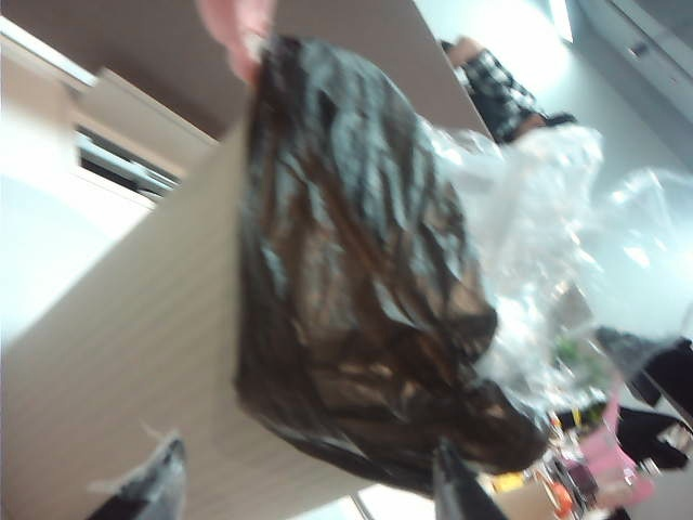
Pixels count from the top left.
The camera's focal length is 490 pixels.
**If we only count the gripper's forward direction, how far is the black garbage bag located at (369, 320) from the fingertips? Round it.**
6 cm

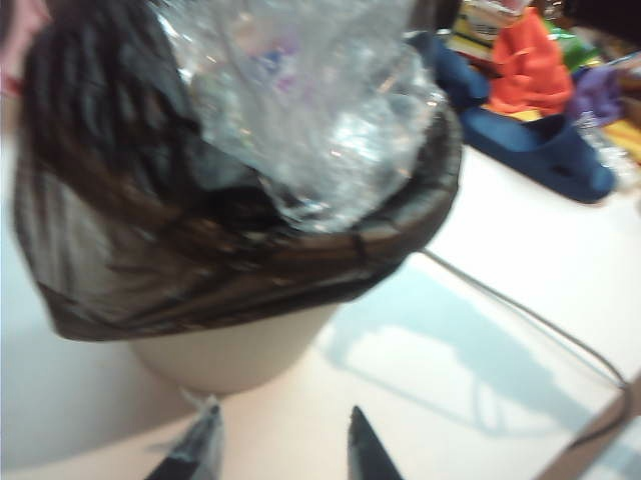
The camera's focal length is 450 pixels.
**If we only count the gripper's forward direction, how far is the black garbage bag located at (143, 245) from the fingertips? Round it.**
10 cm

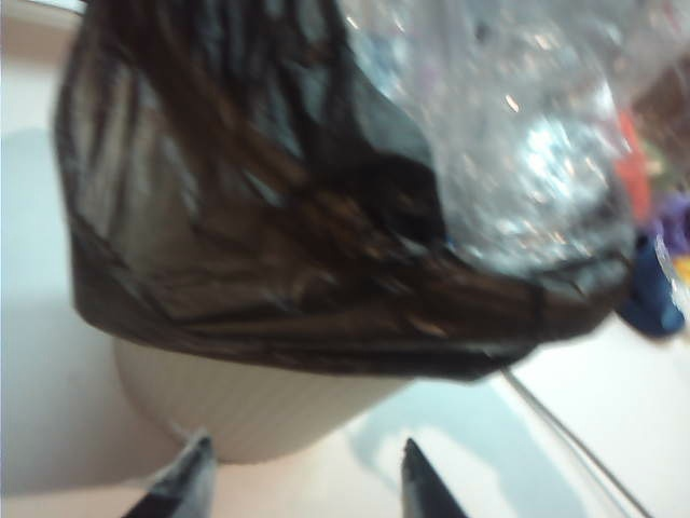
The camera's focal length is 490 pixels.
**If we only count the gripper's forward direction, how far is the black garbage bag located at (254, 213) from the fingertips? Round it.**
5 cm

